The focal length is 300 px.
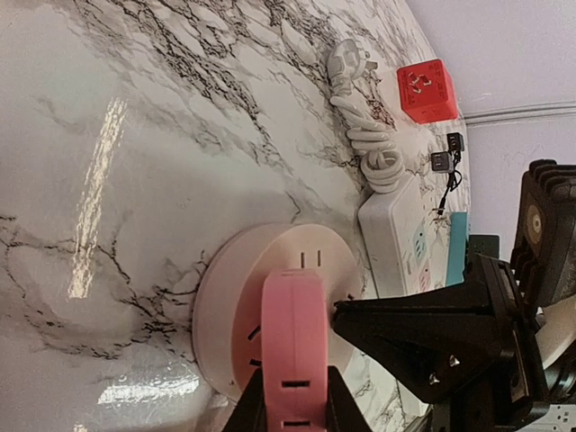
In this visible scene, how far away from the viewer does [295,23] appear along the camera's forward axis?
0.186m

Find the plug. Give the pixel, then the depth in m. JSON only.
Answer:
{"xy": [292, 342], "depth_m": 0.073}

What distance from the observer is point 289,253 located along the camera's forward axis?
0.132m

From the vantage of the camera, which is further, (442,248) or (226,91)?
(442,248)

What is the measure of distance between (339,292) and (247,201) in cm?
6.9

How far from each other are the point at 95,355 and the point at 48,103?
0.095 metres

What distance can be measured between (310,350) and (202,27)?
0.153 metres

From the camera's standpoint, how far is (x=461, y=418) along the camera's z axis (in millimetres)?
120

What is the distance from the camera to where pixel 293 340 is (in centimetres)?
7.3

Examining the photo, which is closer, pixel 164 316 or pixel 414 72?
pixel 164 316

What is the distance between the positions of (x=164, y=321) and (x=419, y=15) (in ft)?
2.099

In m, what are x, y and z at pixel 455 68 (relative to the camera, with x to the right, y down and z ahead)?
(0.387, -0.366, 0.593)

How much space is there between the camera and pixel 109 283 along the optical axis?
0.099 m

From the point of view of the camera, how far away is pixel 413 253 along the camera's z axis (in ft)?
0.817

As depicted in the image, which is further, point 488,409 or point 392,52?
point 392,52

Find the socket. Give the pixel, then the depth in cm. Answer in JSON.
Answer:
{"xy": [229, 298], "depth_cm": 11.5}

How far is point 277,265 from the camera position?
0.127 m

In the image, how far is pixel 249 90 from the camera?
0.507 ft

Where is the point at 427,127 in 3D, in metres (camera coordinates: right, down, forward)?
(0.204, -0.144, 0.417)
